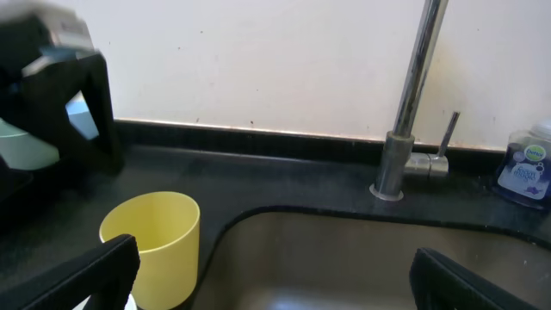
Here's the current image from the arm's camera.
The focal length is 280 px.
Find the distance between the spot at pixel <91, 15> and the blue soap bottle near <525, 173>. 70.8 centimetres.
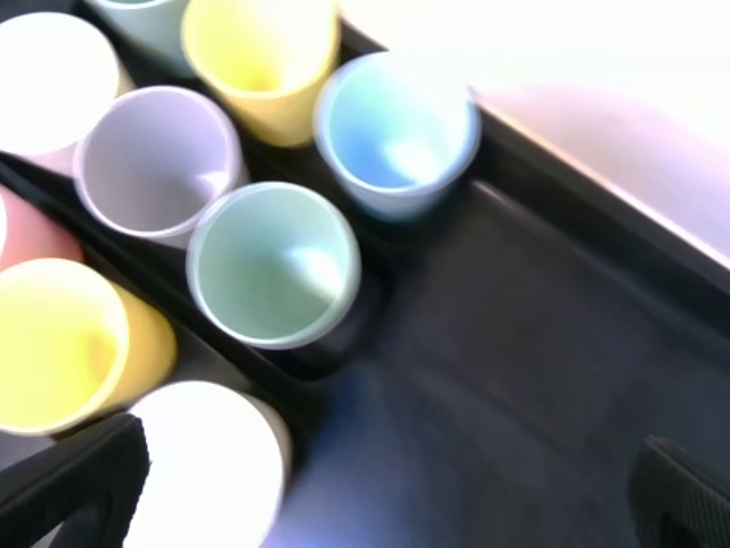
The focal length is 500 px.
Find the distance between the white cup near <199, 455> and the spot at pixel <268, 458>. 3.0 centimetres.
